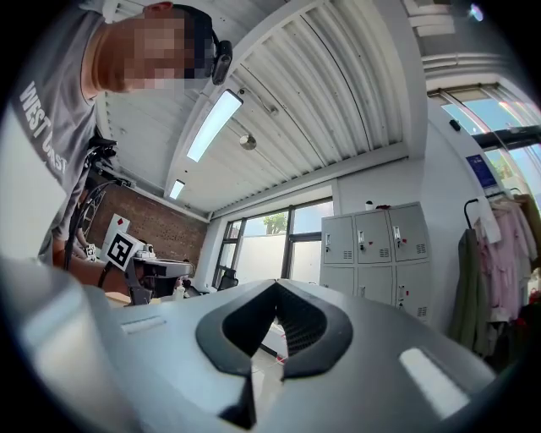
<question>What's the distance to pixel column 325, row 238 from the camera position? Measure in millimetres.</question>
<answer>Depth: 1134 millimetres.</answer>
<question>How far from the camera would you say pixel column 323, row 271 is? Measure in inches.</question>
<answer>Around 40.0 inches.</answer>
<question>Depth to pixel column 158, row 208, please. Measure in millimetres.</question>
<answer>Roughly 3772 millimetres from the viewpoint.</answer>
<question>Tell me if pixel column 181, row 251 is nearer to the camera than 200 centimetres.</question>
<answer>No</answer>
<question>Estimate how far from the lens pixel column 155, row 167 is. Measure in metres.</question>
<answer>Maybe 2.491 metres.</answer>
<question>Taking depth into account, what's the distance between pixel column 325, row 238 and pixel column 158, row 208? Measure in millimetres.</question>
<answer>It comes to 5334 millimetres.</answer>
